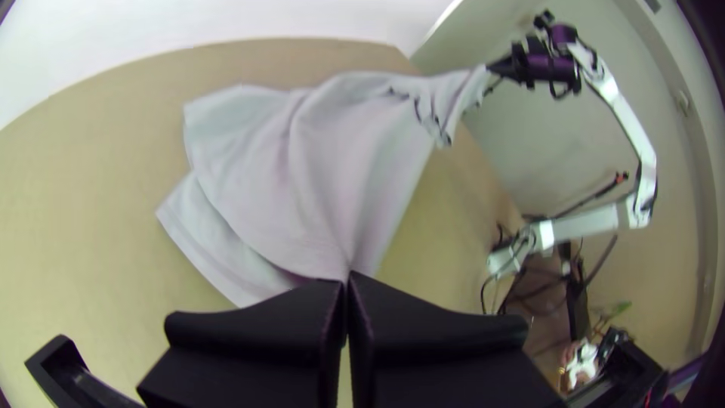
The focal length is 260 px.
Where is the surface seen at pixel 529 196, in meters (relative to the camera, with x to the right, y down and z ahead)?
(1.389, -0.084, 1.620)

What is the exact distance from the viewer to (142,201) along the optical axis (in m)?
0.243

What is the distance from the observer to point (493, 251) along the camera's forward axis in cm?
50.4

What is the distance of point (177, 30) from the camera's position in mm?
319

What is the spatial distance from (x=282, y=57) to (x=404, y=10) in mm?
494

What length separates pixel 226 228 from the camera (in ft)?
0.882

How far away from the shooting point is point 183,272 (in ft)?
0.788

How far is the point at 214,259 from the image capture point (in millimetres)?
249

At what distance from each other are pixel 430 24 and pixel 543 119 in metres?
1.093

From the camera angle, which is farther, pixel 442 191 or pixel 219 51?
pixel 442 191

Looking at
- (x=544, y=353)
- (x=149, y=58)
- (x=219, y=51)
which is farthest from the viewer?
(x=544, y=353)

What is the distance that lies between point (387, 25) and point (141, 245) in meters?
0.859

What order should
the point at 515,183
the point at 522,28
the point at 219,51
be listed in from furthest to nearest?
the point at 515,183 > the point at 522,28 > the point at 219,51

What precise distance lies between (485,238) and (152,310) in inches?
24.34

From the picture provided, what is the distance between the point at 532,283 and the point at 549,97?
1.287 metres

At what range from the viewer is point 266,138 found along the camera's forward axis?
1.104 feet

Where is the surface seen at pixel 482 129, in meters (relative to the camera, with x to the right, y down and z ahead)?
(0.973, -0.552, 1.618)

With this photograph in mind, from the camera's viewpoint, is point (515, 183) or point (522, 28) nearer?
point (522, 28)

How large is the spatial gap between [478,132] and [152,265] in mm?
1936

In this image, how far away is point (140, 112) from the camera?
0.907 feet

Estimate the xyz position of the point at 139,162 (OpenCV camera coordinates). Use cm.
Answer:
(-26.6, -5.7, 25.5)

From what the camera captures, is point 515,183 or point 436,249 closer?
point 436,249

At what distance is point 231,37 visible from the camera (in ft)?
1.373
